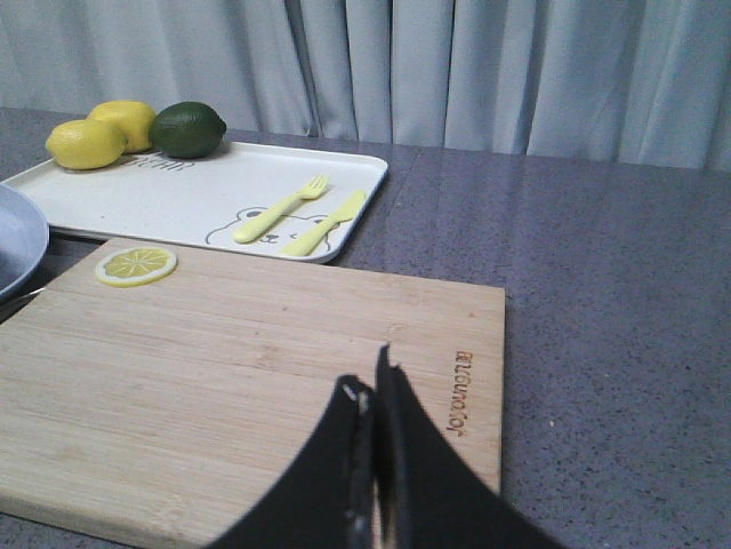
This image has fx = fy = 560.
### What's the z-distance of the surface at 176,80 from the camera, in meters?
0.816 meters

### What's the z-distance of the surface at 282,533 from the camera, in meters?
0.064 meters

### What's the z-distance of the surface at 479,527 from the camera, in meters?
0.064 meters

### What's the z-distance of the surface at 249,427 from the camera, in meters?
0.300 meters

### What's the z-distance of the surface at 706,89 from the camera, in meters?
0.653 meters

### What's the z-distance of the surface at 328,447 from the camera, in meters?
0.084 meters

